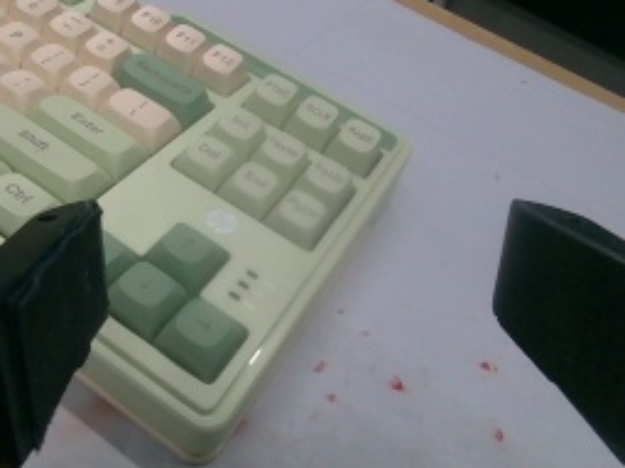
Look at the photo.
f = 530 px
**Question:** The arrow keys seen at (175, 290) are less than 29 centimeters from camera, true? Return a boolean.
**Answer:** True

**Question:** At what distance from the camera does the surface at (310, 153) appear?
**Answer:** 20.6 centimeters.

**Question:** Estimate the camera's range to the surface at (314, 113).
**Answer:** 20.8 centimeters.

**Question:** Can you tell how far the surface at (209, 241) is from the camera?
**Answer:** 16.1 centimeters.

